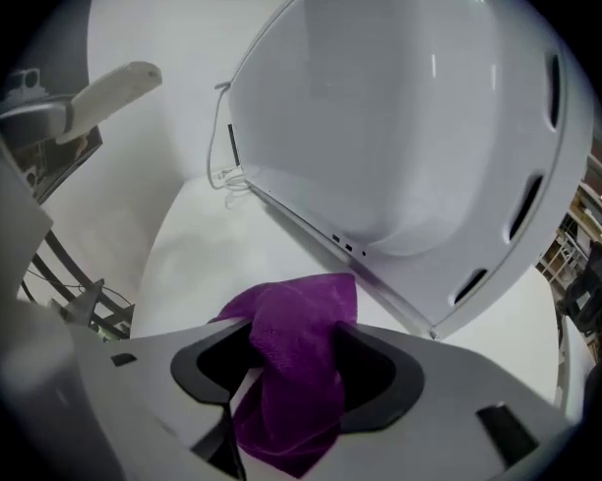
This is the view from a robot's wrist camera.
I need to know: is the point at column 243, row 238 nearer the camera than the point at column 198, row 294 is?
no
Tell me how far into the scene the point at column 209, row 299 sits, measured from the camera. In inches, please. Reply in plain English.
Somewhere near 5.5 inches.
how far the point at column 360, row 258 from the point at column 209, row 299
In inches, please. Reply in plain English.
I get 6.2 inches.
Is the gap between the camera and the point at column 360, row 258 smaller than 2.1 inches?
no
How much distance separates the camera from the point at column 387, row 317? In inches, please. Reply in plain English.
About 4.5 inches.
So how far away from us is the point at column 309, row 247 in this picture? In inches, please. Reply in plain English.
Looks like 7.7 inches.
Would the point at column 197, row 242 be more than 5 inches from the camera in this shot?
yes
